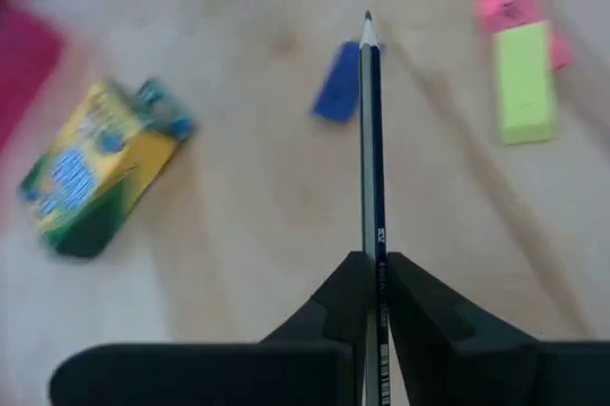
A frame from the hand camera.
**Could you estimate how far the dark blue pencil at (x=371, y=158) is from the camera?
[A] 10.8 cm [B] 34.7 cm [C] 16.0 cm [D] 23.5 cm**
A

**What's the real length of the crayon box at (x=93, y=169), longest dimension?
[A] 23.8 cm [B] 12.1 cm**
B

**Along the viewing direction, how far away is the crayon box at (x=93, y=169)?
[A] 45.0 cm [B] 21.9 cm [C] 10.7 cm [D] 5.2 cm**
B

